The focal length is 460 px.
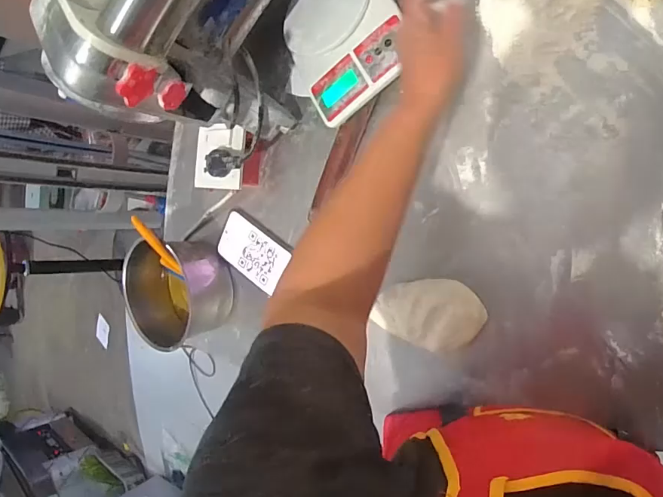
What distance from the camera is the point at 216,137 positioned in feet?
2.03

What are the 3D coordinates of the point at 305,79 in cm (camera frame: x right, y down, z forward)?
(-4.2, -20.9, 56.7)

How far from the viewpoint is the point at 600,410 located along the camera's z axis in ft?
1.54

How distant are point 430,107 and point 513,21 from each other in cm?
20.2

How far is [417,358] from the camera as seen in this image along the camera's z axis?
1.796 ft

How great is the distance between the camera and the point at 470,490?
226 mm

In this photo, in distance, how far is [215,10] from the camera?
50.9cm

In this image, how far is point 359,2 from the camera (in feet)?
1.70

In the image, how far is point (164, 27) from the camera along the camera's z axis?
385 millimetres

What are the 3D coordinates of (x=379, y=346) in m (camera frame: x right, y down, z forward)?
(0.057, 0.126, 0.594)

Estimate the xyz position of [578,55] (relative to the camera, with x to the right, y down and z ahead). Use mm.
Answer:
(273, -222, 440)

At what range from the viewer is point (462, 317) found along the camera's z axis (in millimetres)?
512

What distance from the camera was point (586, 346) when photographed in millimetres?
473
